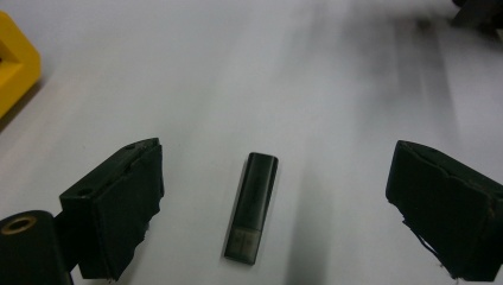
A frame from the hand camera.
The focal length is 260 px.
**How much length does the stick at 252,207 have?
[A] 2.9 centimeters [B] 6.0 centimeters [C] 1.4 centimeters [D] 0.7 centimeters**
B

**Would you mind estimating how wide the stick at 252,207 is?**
1.7 centimeters

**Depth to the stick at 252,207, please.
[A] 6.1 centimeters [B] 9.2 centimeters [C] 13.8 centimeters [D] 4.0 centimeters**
C

